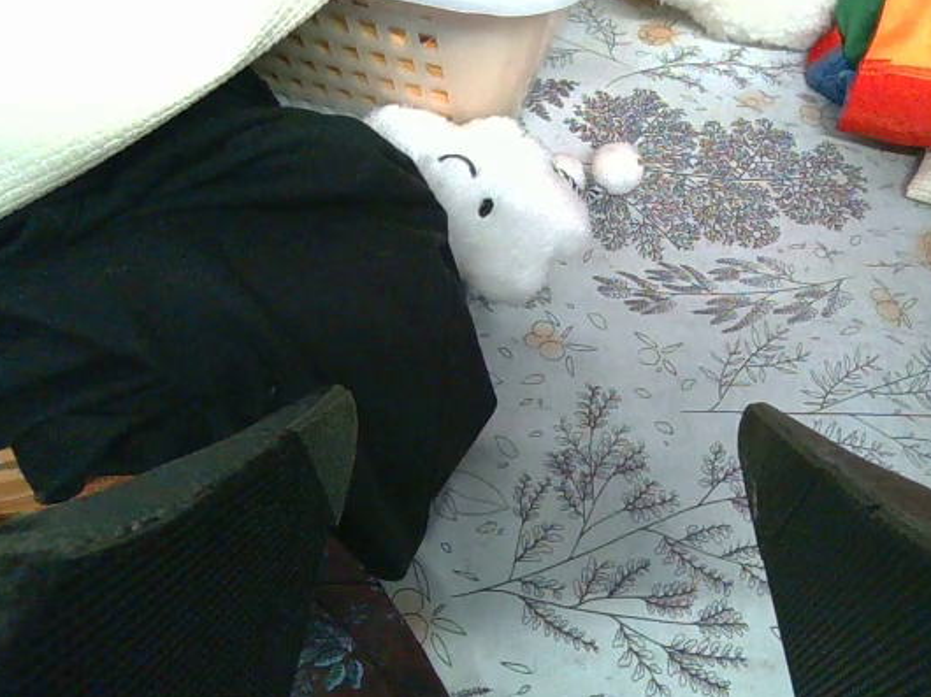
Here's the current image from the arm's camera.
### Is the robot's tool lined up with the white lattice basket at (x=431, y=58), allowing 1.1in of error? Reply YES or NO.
NO

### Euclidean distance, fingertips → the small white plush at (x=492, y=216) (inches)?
The small white plush at (x=492, y=216) is 4.4in away.

